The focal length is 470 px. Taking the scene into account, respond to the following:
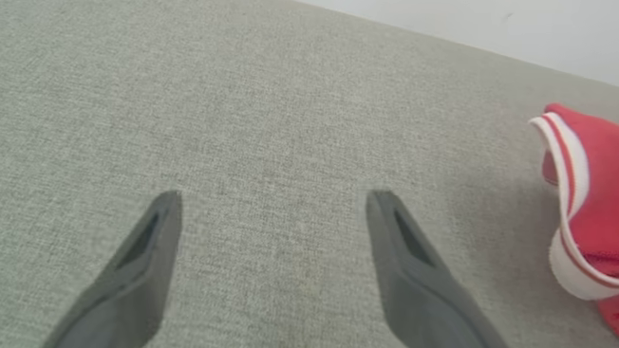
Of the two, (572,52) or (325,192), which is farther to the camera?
(572,52)

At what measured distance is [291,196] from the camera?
20.3cm

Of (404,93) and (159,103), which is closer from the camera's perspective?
(159,103)

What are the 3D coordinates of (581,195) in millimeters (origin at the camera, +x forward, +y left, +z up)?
(168, -96, -8)

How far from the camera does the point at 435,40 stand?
41.4cm

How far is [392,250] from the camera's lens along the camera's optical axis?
0.296 feet

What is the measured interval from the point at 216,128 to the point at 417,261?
0.156 meters

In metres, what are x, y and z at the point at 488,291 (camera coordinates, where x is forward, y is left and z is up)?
(0.193, -0.074, -0.049)

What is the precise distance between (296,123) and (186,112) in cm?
5.7

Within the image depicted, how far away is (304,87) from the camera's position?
27.3cm

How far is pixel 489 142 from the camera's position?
0.915 feet

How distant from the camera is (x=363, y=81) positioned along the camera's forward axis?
0.298 meters

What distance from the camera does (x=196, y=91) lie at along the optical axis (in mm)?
242

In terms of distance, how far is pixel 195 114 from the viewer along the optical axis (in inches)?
8.92

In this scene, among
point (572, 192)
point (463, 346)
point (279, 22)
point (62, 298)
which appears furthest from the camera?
point (279, 22)

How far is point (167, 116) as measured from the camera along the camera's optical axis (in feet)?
0.723

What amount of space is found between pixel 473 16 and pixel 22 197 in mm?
583

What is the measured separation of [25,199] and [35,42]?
0.120 m

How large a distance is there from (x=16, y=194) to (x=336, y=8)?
0.511 m

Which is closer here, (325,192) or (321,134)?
(325,192)

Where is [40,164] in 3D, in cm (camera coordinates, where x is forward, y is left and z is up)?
(18.1, 11.1, 0.4)

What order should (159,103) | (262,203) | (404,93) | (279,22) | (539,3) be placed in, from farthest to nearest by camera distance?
(539,3), (279,22), (404,93), (159,103), (262,203)

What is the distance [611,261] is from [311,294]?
116 millimetres
